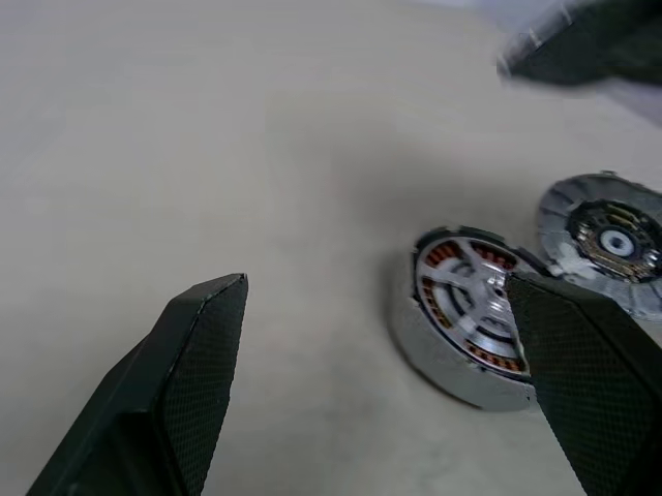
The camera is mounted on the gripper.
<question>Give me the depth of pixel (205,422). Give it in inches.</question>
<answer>2.8</answer>
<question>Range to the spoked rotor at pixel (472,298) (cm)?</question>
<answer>16.2</answer>
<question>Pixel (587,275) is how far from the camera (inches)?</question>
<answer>6.2</answer>
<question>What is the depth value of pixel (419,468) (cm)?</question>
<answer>13.7</answer>
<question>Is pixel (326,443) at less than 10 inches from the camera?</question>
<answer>Yes</answer>
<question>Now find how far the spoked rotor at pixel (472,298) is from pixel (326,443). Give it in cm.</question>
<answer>7.8</answer>
